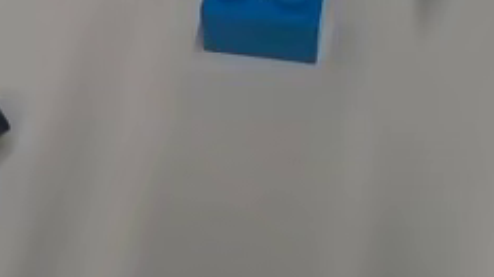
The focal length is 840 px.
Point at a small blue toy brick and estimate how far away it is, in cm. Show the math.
Position in the image: (261, 13)
Opposite edges: (203, 7), (320, 20)
Size in the image = √((320 - 203)² + (20 - 7)²) = 118 px
Physical size ≈ 3.1 cm
Depth = focal length · physical size / size in the image = 840 · 3.1 / 118 = 22.1 cm
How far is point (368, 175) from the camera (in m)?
0.21
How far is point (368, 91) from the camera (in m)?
0.22
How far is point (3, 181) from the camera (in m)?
0.22
